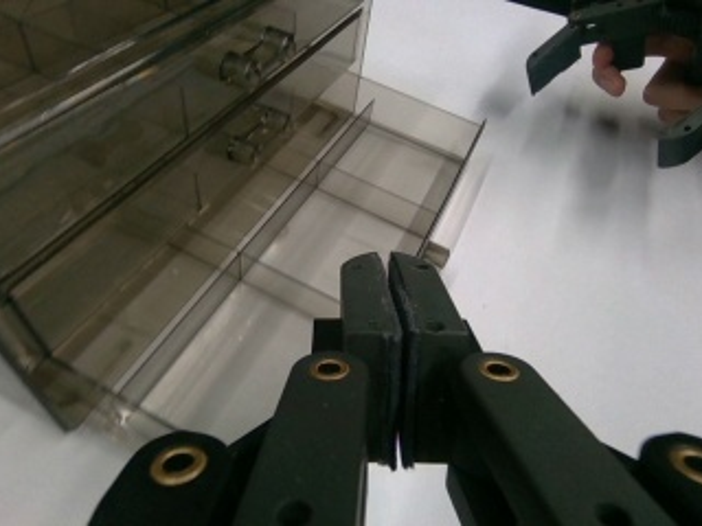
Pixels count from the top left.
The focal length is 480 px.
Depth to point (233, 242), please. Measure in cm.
Approximately 22.0 cm.

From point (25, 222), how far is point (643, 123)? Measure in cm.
Approximately 39.5 cm.

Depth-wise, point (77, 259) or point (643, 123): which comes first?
Point (77, 259).

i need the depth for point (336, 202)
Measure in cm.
Approximately 25.1 cm.

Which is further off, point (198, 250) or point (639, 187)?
Point (639, 187).

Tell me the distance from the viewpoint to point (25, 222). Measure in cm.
Approximately 11.0 cm.

